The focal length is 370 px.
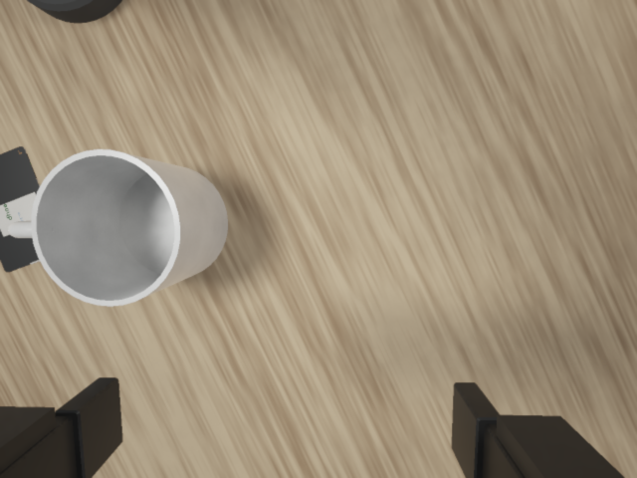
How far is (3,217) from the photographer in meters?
0.29

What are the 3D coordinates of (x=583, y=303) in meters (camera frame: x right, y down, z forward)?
(0.185, 0.045, 0.258)

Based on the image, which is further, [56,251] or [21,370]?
[21,370]

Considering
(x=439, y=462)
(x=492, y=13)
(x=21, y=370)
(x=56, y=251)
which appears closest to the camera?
(x=56, y=251)

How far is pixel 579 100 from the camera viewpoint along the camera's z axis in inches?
9.73

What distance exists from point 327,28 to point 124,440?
34.9cm

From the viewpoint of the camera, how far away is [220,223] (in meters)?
0.26

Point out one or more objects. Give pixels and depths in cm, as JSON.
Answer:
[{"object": "mug", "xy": [123, 226], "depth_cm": 27.6}, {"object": "card", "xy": [16, 207], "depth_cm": 28.5}]

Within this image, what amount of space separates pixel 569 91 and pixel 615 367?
7.65 inches

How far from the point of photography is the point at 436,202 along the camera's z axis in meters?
0.26

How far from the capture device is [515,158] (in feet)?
0.83

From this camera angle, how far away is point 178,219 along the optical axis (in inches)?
7.71

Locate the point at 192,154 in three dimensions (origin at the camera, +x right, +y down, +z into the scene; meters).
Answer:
(-0.092, -0.062, 0.271)

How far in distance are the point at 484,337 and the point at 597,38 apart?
0.699 feet

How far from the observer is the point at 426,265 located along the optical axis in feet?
0.87

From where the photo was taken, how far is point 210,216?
0.24m

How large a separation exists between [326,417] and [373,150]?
0.661 ft

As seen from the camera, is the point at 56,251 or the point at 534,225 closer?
the point at 56,251
